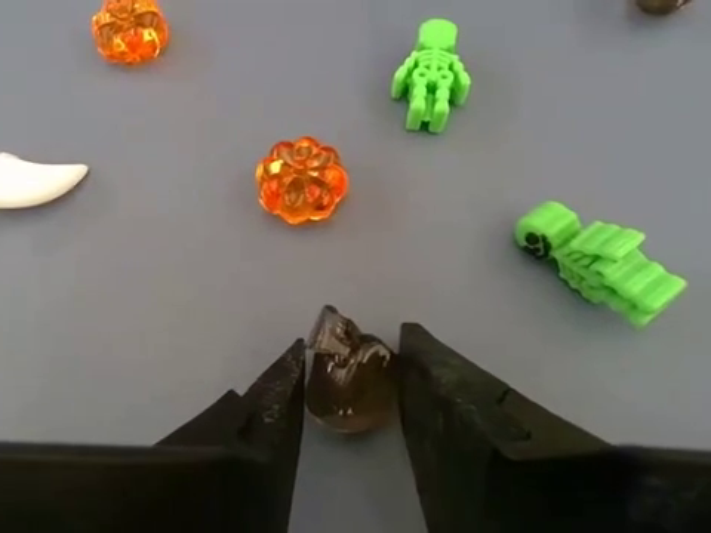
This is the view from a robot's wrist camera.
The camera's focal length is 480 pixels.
- Which direction, right or left, would a robot push the orange pumpkin to get it to the white ghost?
- Left
- Estimate the width of the orange pumpkin: is it below 0.9 cm? Answer yes or no.
- No
